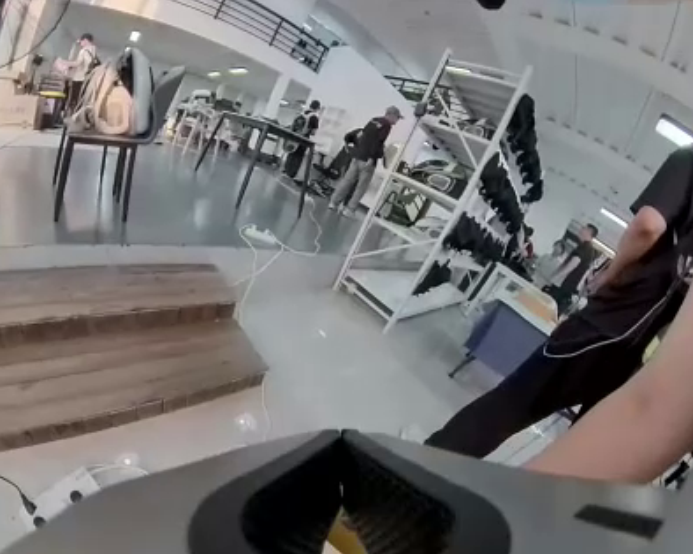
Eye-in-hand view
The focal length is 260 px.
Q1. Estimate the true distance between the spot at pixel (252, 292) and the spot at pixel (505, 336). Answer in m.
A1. 1.62

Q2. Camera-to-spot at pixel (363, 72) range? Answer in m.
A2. 4.94

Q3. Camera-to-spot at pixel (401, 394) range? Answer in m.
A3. 1.36

